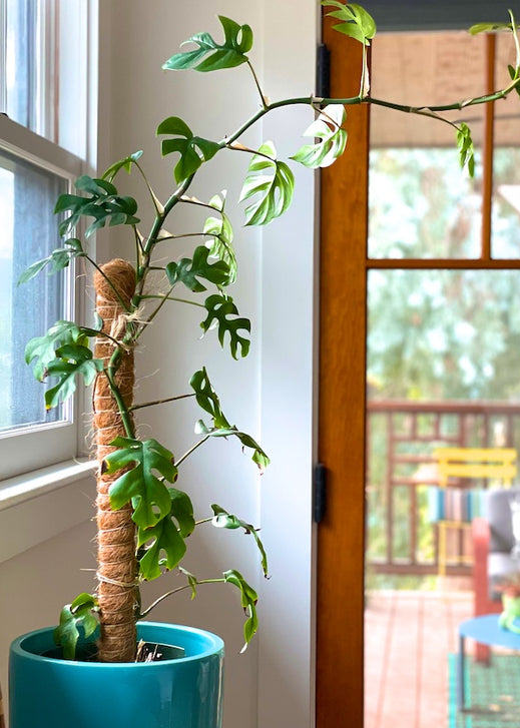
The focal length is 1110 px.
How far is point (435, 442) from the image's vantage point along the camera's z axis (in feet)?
8.30

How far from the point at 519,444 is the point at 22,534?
1.13 meters

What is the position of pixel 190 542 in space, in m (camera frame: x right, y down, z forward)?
(-0.14, 0.37, 2.28)

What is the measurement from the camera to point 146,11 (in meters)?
2.27

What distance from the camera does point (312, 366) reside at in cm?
222

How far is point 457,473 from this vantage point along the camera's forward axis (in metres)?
2.45

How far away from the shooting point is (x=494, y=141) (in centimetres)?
227

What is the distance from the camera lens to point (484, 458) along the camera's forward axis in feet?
7.88

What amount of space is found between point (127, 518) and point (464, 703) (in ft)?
3.89

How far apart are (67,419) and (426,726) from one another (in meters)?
1.01

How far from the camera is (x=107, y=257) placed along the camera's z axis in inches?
88.0

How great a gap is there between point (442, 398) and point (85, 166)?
1022 mm

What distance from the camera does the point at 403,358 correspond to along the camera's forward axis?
2.62 metres

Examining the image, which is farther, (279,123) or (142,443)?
(279,123)

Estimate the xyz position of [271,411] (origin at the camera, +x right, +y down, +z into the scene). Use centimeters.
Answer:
(2, 9, 223)

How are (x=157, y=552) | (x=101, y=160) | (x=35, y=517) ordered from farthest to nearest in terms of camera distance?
(x=101, y=160)
(x=35, y=517)
(x=157, y=552)

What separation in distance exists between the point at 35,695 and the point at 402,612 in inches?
47.0

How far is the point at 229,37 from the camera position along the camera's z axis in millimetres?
1398

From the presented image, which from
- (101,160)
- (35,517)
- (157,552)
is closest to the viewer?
(157,552)

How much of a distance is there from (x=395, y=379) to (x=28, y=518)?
3.80 ft

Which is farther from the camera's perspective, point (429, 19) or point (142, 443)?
point (429, 19)

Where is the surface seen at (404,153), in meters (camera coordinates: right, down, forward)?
(0.30, -0.43, 2.28)

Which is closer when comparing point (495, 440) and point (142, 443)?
point (142, 443)
